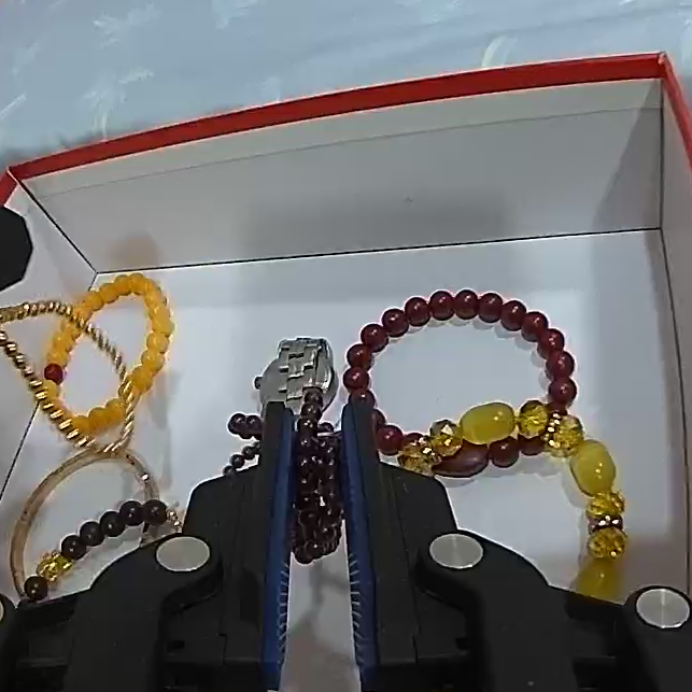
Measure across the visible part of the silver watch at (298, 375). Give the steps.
Physical span: about 2.5 cm
Opposite edges: (255, 383), (333, 369)
Span in pixels = sqrt((333 - 255)^2 + (383 - 369)^2) = 79 px
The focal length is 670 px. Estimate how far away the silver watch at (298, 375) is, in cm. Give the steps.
Distance = focal length * physical span / span in pixels = 670 * 2.5 / 79 = 21.2 cm
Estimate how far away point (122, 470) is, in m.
0.205
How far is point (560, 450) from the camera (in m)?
0.157
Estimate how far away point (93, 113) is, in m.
0.298
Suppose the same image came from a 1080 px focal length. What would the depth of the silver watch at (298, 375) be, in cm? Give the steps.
Distance = focal length * physical span / span in pixels = 1080 * 2.5 / 79 = 34.2 cm
